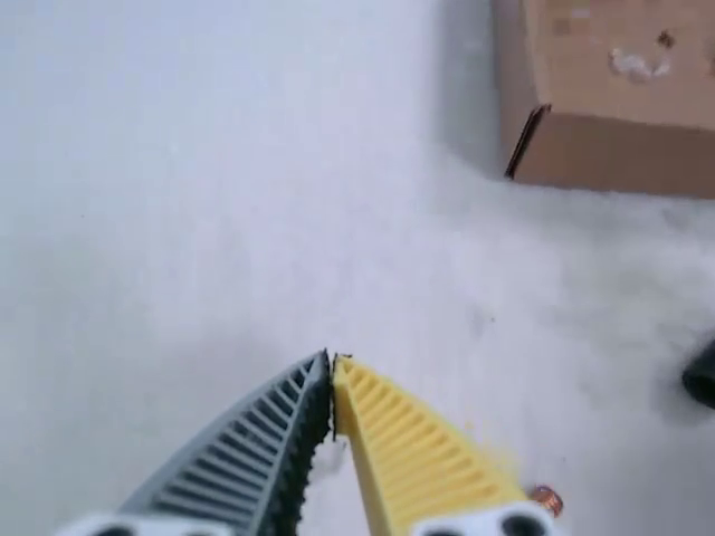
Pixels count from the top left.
Between the point at column 318, row 27 and the point at column 193, row 235, the lens is nearest to the point at column 193, row 235.
Relative to the point at column 46, row 459, the point at column 365, row 229 is further back by 0.046 m.
The depth at the point at column 12, row 285 is 0.212 m.
